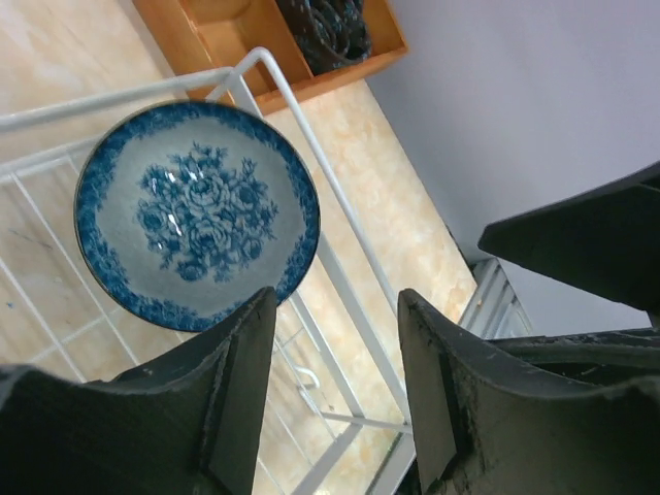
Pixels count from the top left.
Horizontally, the dish rack located at (225,79) is offset from the gripper to the left.
The Euclidean distance from the gripper fingertips to the blue floral bowl located at (196,208) is 0.121 meters.
The depth of the dish rack located at (225,79) is 0.219 meters.
